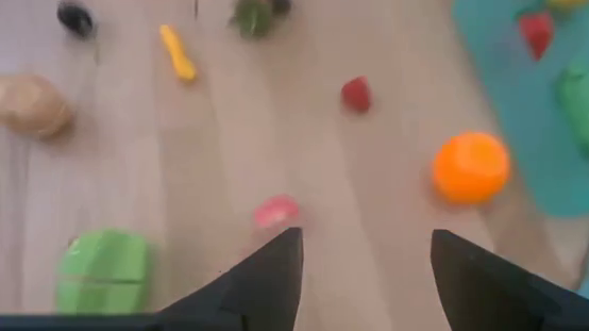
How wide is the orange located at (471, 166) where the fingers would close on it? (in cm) 5.4 cm
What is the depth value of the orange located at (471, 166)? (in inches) 9.4 in
